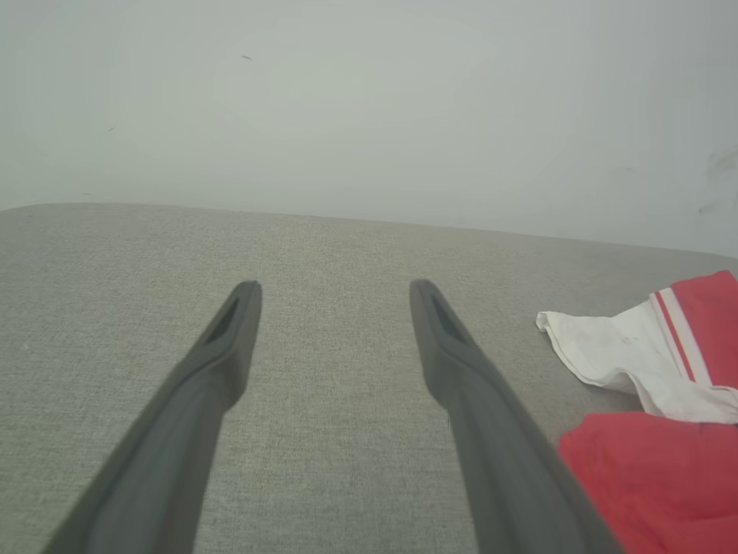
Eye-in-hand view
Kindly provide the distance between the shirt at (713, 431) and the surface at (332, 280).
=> Approximately 26.8 cm
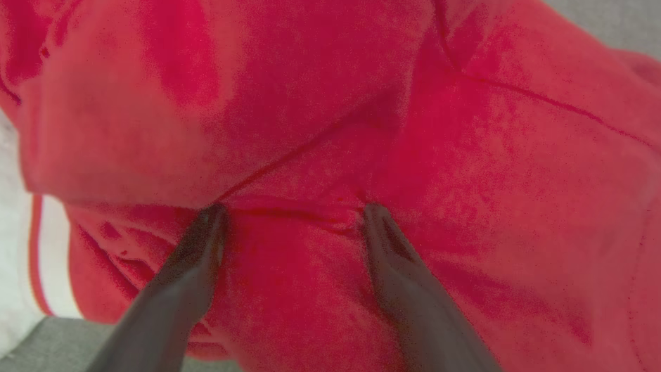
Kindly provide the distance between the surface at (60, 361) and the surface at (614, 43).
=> Approximately 23.1 cm
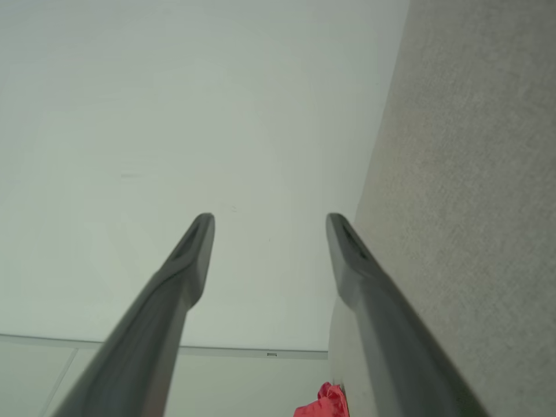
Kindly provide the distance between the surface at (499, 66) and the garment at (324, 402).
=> Approximately 55.9 cm
